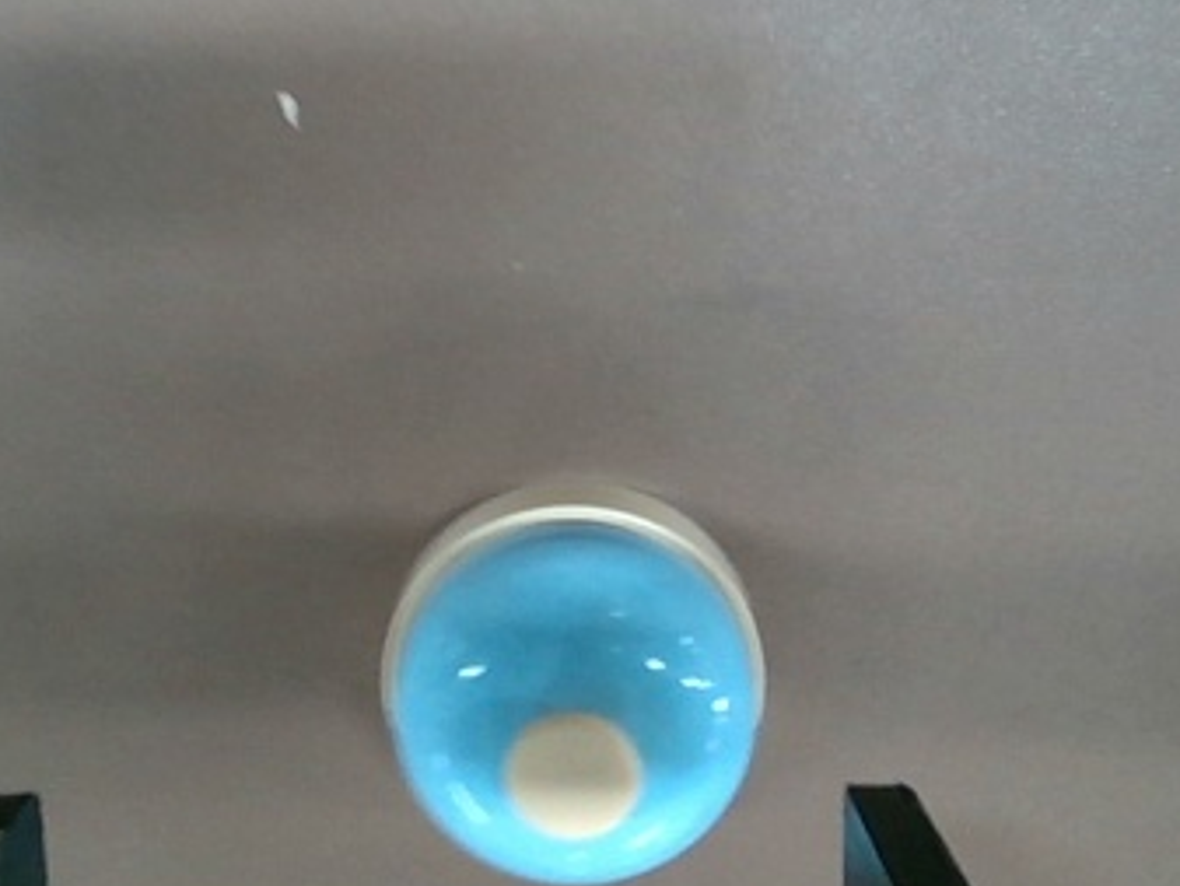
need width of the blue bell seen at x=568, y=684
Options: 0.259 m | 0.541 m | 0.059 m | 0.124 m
0.059 m
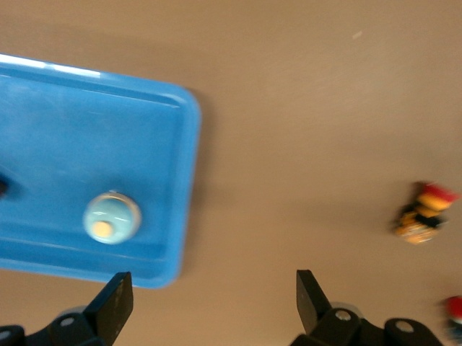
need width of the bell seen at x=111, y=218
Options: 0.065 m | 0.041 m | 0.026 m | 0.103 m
0.065 m
